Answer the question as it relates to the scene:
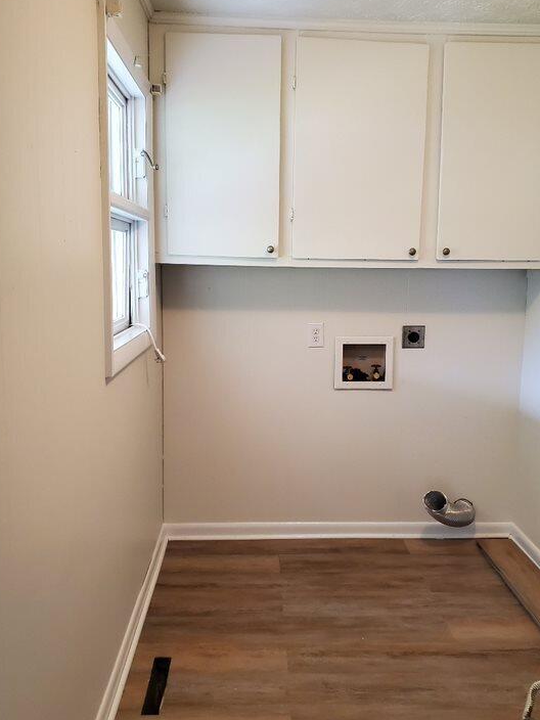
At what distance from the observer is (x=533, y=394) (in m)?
2.53

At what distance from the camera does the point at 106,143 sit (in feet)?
4.89

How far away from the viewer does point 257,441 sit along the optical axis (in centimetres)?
266

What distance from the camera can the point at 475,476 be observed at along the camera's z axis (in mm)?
2715

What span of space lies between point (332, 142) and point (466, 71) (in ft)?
2.02

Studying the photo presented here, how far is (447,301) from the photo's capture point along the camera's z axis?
260cm

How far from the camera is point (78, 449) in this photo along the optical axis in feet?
4.35

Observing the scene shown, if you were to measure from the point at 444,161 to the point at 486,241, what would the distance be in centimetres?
38

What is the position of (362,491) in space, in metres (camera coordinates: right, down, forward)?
(0.45, 0.64, 2.70)

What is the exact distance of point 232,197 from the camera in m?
2.29

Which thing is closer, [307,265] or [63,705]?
[63,705]

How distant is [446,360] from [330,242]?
83cm

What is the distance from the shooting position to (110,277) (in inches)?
61.7

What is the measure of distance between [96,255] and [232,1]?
129cm

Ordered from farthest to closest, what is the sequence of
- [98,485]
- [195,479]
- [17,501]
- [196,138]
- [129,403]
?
[195,479] > [196,138] > [129,403] > [98,485] > [17,501]

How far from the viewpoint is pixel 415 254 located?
2.33 metres

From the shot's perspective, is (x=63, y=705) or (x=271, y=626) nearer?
(x=63, y=705)

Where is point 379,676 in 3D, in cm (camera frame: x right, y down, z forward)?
(36, 103, 182)

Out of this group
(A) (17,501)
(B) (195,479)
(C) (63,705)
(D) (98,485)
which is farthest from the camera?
(B) (195,479)

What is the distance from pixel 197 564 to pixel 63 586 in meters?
1.32

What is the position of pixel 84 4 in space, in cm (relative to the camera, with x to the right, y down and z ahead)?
(-45, -87, 134)

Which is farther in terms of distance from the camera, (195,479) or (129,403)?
(195,479)

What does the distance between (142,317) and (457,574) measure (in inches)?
68.3
